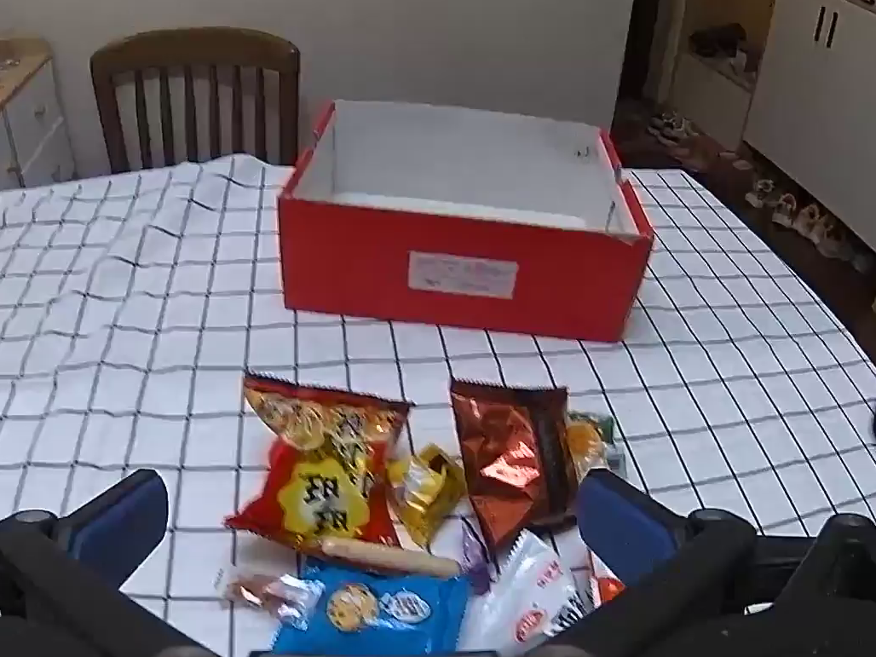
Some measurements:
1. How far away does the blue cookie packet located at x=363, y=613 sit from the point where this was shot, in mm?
About 301 mm from the camera.
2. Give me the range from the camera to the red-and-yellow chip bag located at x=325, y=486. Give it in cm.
The red-and-yellow chip bag located at x=325, y=486 sits about 33.9 cm away.
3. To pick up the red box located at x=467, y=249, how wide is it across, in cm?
Something like 27.5 cm.
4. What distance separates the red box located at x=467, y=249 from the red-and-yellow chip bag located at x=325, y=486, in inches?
My estimate is 8.2 in.
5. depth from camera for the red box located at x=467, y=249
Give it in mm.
I'd say 458 mm.
